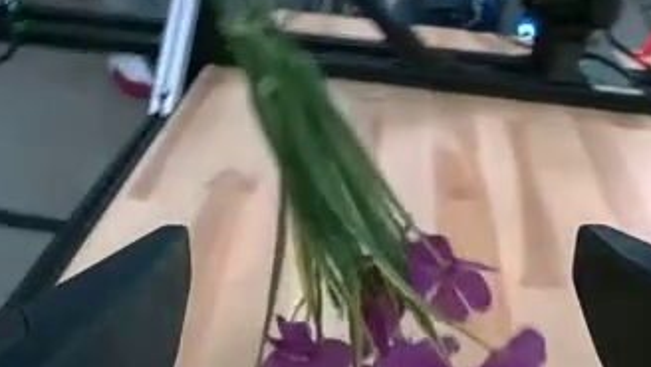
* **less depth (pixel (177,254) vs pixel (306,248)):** pixel (177,254)
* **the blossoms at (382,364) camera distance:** 9.4 in
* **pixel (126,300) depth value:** 3.2 in
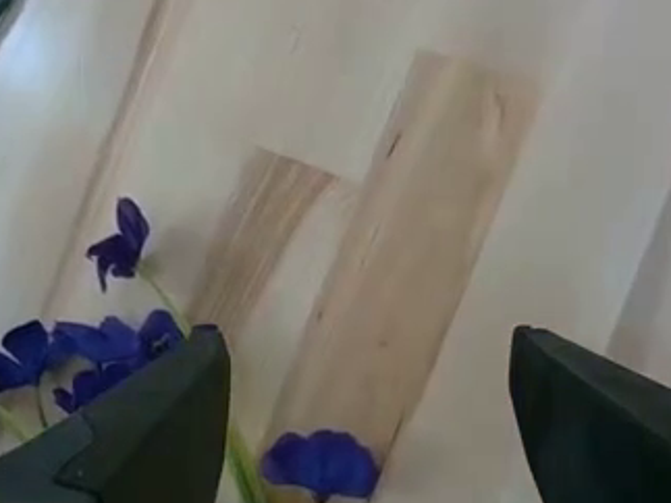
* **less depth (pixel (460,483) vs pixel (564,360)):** pixel (564,360)
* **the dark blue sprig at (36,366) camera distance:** 9.2 in
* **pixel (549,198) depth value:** 8.1 in
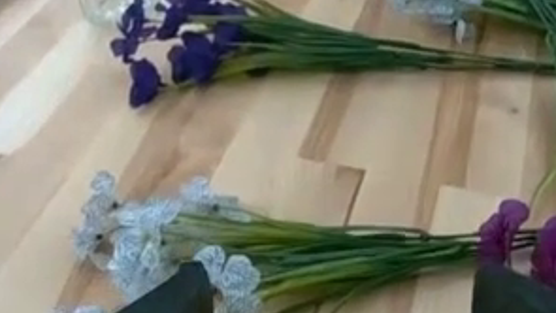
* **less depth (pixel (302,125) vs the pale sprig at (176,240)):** the pale sprig at (176,240)
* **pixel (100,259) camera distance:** 12.9 in
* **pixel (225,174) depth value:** 14.6 in
